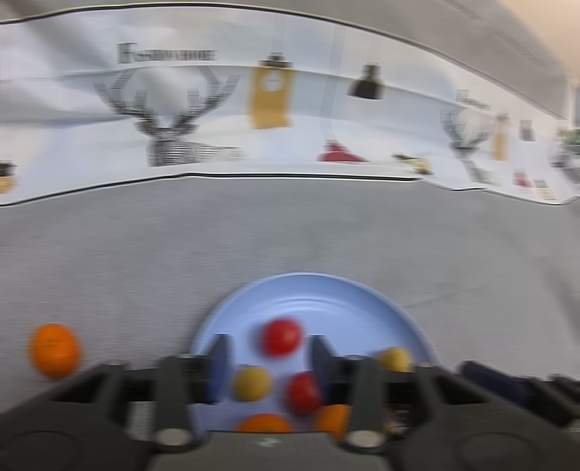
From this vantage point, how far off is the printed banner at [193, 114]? Looks like 42 cm.
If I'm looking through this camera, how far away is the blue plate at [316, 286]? 27 cm, roughly.
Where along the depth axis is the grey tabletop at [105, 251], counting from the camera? 26 cm or so.
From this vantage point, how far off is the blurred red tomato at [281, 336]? Approximately 23 cm.
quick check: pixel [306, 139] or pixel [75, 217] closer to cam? Pixel [75, 217] is in front.
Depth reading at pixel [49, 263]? Its depth is about 23 cm.
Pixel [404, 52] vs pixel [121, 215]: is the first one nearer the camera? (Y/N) N
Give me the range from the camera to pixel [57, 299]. The depth is 21 cm.
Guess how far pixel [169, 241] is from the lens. Estimated at 28 cm.
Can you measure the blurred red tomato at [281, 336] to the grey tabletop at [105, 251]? It comes to 17 cm.
